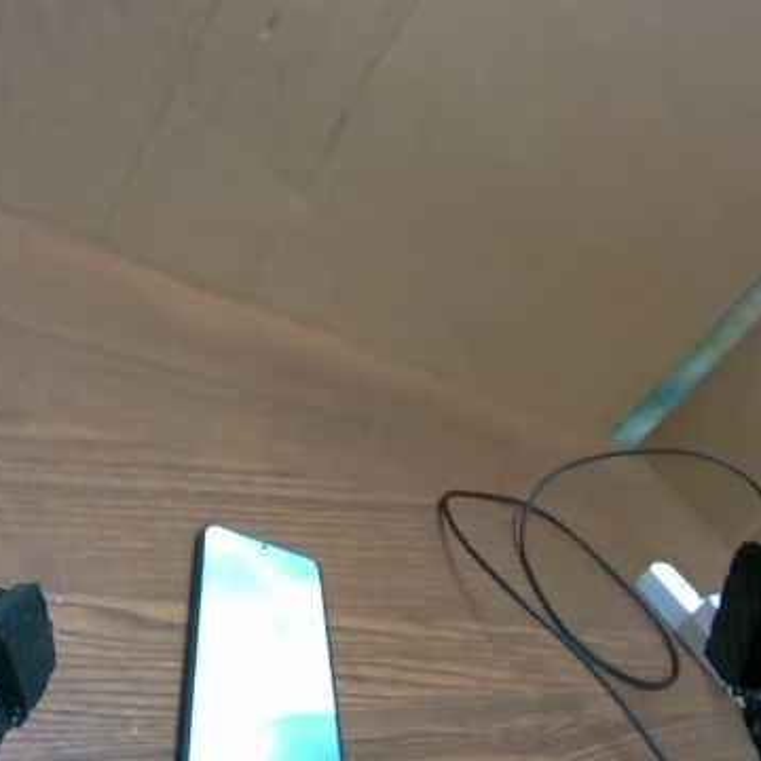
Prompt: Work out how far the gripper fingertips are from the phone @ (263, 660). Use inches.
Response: Distance is 10.0 in.

